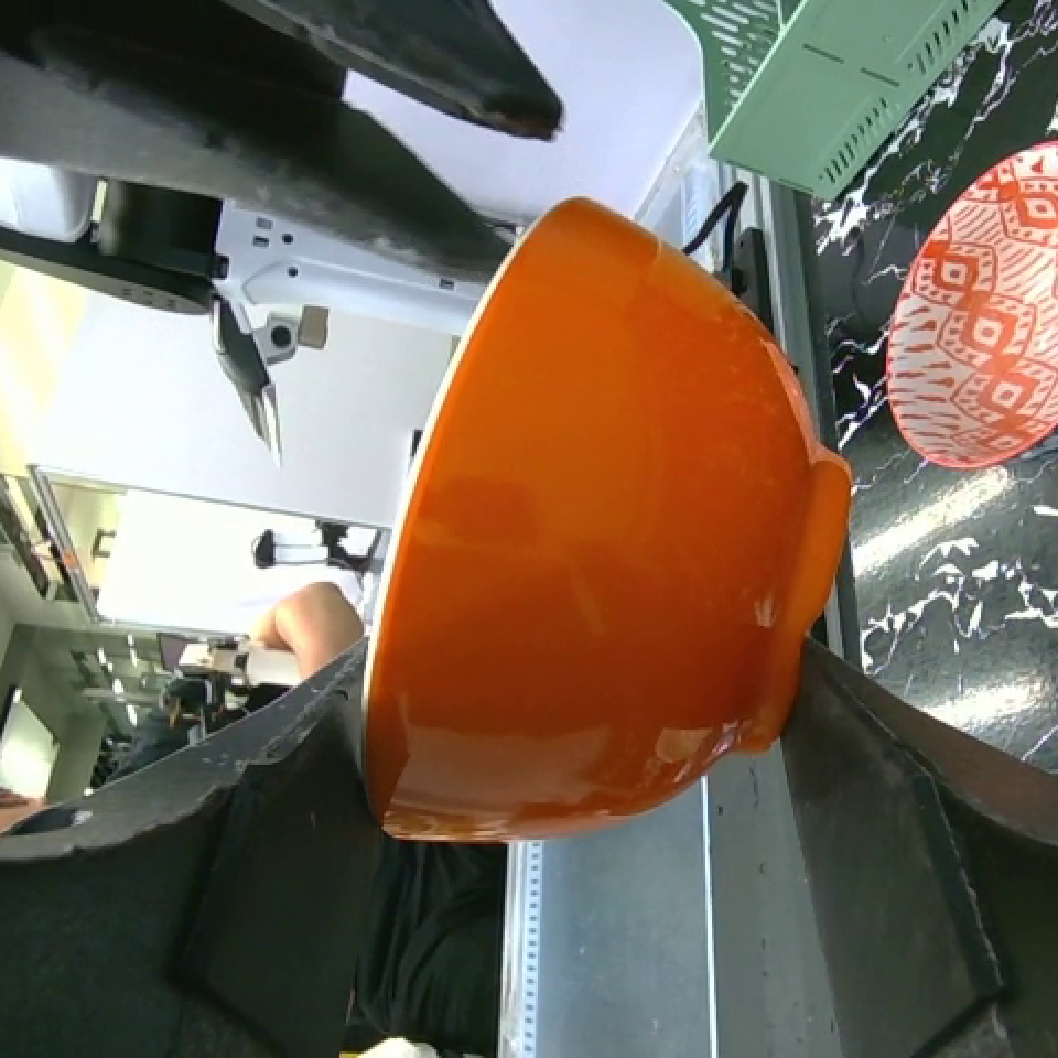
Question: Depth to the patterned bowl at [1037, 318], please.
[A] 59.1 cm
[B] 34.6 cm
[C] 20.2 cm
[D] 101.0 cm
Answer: B

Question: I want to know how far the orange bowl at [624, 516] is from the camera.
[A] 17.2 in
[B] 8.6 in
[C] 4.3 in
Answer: C

